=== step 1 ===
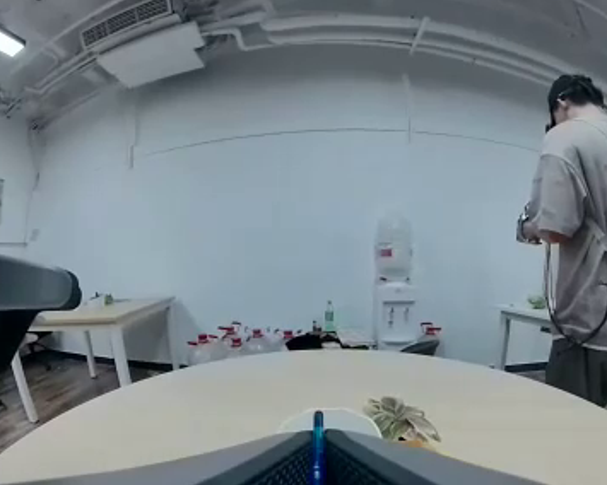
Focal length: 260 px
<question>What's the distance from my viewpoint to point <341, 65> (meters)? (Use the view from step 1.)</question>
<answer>2.23 m</answer>
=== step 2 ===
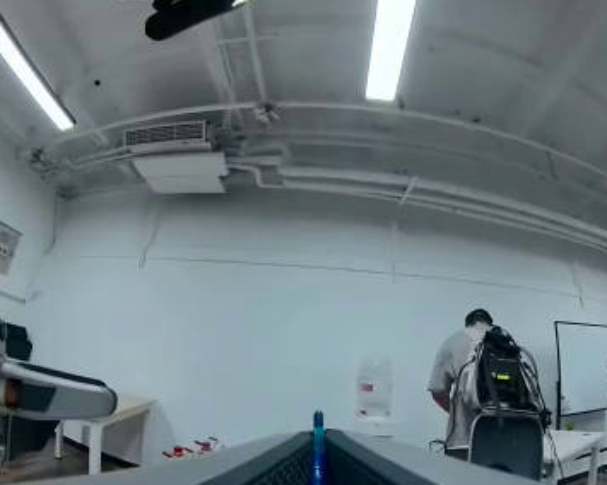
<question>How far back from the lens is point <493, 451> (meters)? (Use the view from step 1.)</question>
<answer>0.22 m</answer>
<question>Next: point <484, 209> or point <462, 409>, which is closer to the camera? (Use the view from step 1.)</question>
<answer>point <462, 409></answer>
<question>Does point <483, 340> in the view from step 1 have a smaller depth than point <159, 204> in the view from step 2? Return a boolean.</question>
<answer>true</answer>
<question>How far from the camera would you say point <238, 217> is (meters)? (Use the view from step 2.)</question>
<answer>2.73 m</answer>
